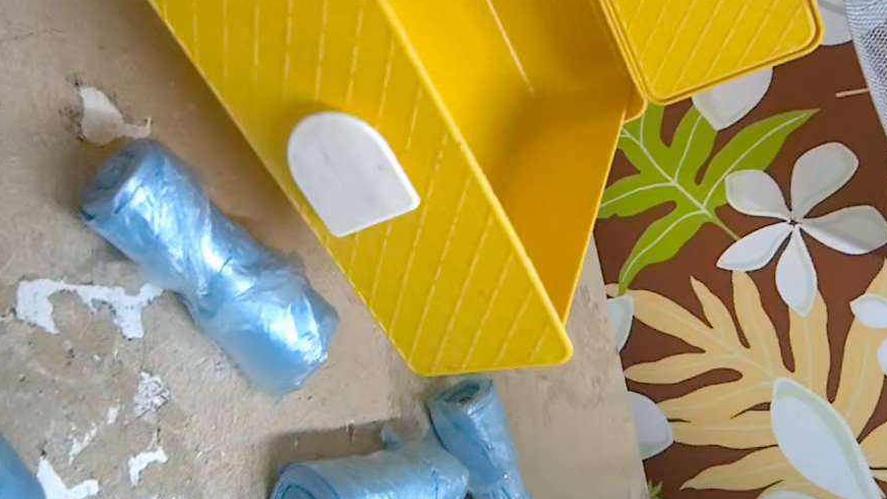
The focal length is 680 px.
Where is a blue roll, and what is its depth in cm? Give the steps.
Pixel: (245, 290)
Edge pixels: (108, 160), (320, 366)
Apparent size = sqrt((320 - 108)**2 + (366 - 160)**2) = 296 px
Real size ~ 10.5 cm
Depth = focal length * real size / apparent size = 680 * 10.5 / 296 = 24.1 cm
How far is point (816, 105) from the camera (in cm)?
66.2
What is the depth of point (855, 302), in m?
0.636
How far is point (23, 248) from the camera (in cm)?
22.2
